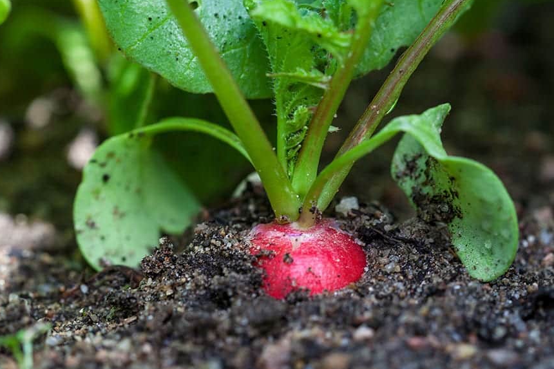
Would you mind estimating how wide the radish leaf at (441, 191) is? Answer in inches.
0.6 inches.
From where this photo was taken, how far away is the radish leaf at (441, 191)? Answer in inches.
9.1 inches.
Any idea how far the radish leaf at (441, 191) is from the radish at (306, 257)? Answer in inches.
1.4 inches.
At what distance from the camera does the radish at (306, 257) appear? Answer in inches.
8.7 inches.
